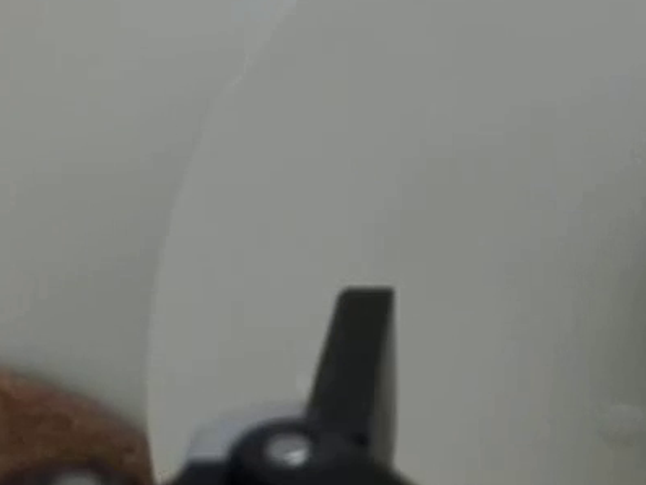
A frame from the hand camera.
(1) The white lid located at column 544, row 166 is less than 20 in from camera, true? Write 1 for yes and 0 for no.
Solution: 1
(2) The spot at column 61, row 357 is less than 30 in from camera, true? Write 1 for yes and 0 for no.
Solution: 1
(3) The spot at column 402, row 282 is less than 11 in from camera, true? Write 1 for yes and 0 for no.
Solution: 1
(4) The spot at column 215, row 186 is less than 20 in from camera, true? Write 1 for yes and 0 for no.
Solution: 1
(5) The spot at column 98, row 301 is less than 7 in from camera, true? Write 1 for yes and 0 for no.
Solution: 0
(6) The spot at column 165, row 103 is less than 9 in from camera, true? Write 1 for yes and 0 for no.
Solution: 0
